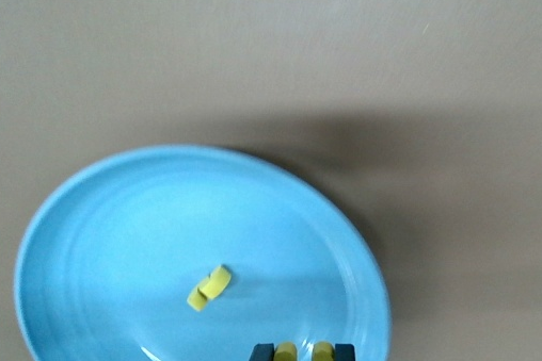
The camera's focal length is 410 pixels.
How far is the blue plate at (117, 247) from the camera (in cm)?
21.3
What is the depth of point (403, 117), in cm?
20.0
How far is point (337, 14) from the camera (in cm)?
18.4
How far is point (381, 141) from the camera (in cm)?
20.3
